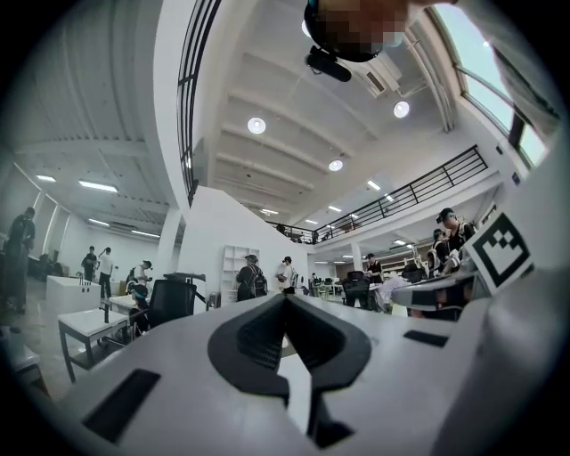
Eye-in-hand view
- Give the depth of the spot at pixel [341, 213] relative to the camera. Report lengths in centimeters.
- 1028.0 cm
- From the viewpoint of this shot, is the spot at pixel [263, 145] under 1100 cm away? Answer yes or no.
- yes
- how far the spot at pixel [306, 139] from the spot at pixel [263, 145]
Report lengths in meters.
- 2.098 m
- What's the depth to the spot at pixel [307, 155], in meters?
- 6.492 m
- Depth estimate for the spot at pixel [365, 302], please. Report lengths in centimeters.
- 222.5 cm
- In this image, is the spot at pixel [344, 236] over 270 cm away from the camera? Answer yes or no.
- yes
